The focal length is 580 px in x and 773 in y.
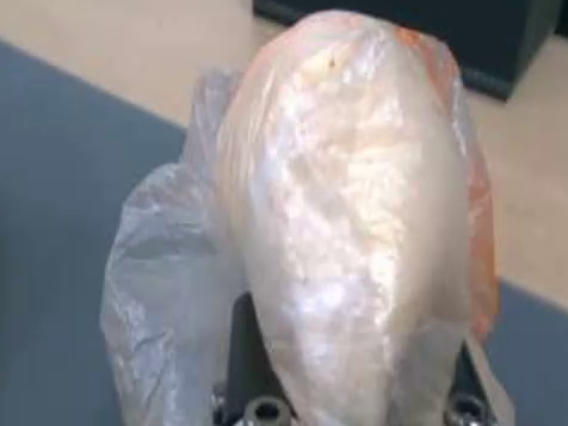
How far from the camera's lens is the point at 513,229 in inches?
10.96

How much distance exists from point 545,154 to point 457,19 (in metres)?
0.085

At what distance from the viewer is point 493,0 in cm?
35.2

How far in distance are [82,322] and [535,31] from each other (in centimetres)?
30.8

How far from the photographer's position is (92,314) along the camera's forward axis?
0.224m

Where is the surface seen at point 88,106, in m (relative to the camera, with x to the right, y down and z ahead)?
(-0.113, -0.045, 0.343)

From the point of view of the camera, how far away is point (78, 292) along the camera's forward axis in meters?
0.232

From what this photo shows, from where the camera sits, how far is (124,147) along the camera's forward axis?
312mm

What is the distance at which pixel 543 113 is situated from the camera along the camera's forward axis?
0.365 metres

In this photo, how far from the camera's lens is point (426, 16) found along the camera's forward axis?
1.240 ft

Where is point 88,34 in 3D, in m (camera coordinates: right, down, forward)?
(-0.142, -0.097, 0.433)

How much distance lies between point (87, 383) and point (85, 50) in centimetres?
25.7

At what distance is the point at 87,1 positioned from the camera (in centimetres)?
47.5

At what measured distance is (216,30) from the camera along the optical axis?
44.3 centimetres

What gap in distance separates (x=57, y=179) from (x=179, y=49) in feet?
0.496

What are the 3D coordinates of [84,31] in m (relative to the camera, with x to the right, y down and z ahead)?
(-0.147, -0.099, 0.436)
